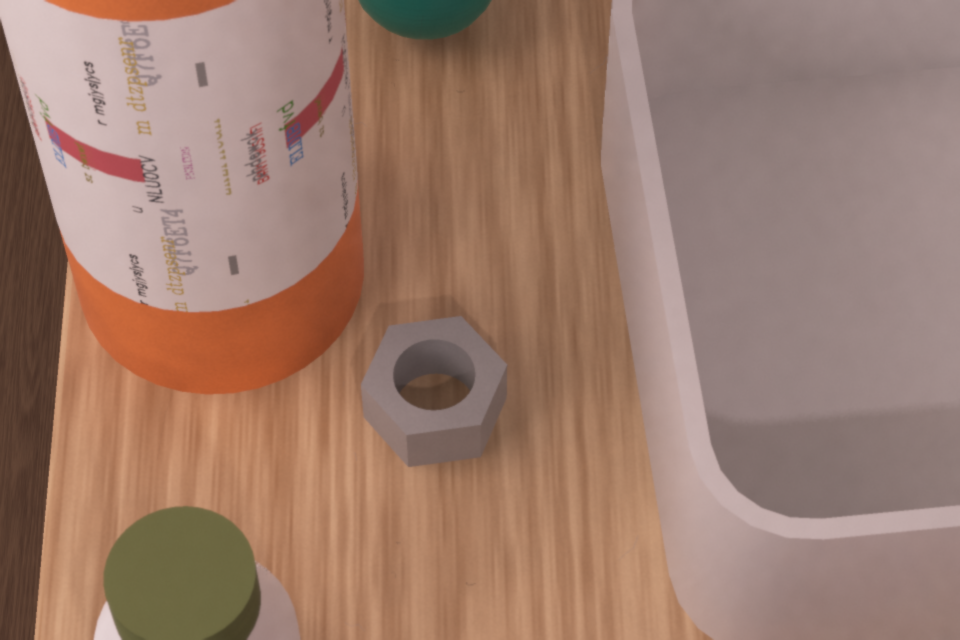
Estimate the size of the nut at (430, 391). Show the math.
Physical size ≈ 3.6 cm
Edges: (362, 401), (506, 382)
Apparent size = √((506 − 362)² + (401 − 382)²) = 145 px
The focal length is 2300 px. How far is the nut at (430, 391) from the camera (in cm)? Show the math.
Depth = focal length × physical size / apparent size = 2300 × 3.6 / 145 = 57.1 cm
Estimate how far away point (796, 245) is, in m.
0.611
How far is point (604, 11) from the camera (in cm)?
65.8
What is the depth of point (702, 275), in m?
0.606
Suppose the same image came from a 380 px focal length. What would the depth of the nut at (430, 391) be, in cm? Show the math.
Depth = focal length × physical size / apparent size = 380 × 3.6 / 145 = 9.4 cm
